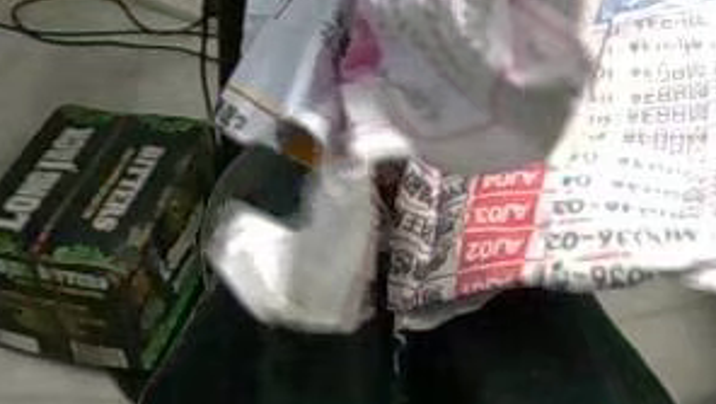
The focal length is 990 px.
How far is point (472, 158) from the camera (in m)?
0.06
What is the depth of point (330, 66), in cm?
6.6
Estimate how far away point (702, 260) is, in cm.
6.4
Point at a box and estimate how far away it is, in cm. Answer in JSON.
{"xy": [76, 255], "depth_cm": 89.1}
